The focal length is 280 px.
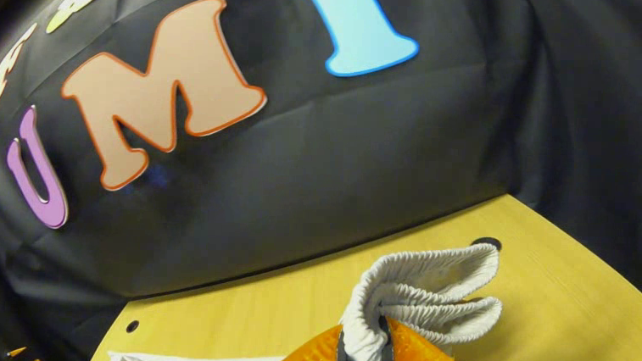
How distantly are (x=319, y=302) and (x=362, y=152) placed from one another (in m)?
0.303

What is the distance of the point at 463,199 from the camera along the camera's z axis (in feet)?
1.647

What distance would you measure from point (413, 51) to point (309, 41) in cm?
18.3

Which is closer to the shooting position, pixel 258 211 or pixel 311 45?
pixel 311 45

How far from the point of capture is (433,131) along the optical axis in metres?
0.456

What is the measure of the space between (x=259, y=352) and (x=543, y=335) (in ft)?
1.304

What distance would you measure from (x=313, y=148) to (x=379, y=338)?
0.397 metres

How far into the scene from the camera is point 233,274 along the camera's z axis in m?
0.556

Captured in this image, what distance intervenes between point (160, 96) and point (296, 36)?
0.270m

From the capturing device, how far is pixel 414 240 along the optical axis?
0.489m

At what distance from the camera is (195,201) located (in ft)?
1.631

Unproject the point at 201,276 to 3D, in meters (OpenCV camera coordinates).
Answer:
(-0.284, 0.239, 0.549)

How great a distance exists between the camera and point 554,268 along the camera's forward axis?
0.264 meters

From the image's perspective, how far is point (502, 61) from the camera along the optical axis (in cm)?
41.9

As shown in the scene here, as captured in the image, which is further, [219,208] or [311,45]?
[219,208]

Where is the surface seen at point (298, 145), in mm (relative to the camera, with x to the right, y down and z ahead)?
(-39, -70, 469)

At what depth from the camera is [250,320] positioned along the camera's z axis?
16.48 inches

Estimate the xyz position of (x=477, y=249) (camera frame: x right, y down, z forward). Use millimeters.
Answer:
(117, 57, 173)

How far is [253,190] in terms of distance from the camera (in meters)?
0.491

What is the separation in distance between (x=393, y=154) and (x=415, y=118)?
0.278 feet
